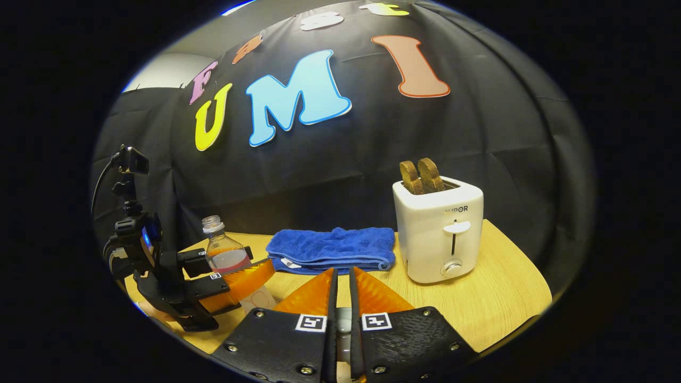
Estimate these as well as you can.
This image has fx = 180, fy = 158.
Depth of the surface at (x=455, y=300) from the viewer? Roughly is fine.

16 cm.

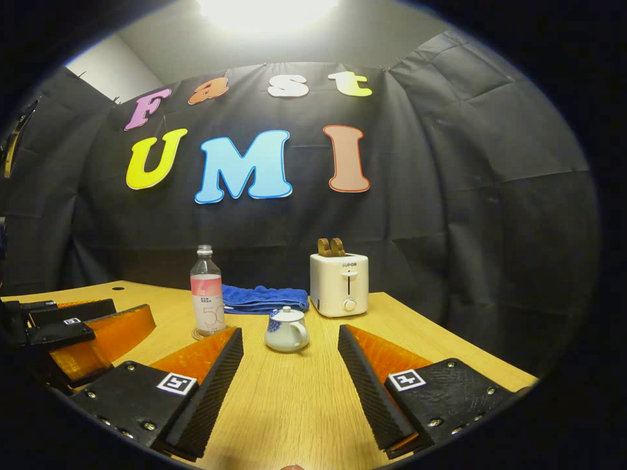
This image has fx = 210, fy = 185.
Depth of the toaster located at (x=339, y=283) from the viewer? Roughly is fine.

46 cm.

